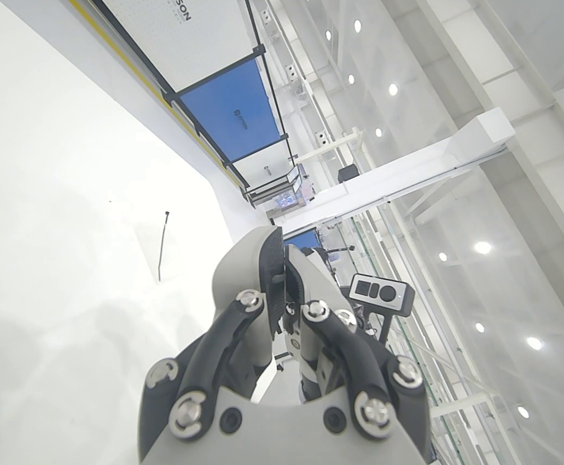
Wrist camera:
Give me the range from the camera to point 338,200. (in m) Answer: 3.32 m
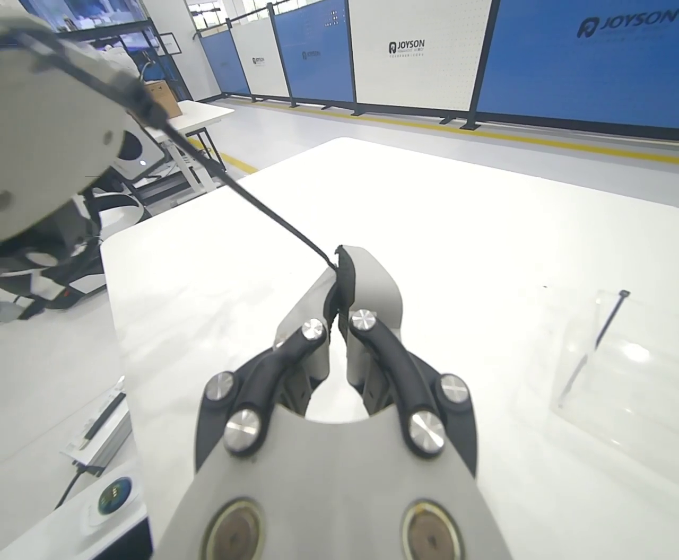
Give me the range from the camera to the counter near 477,211. (in m) Answer: 0.33 m
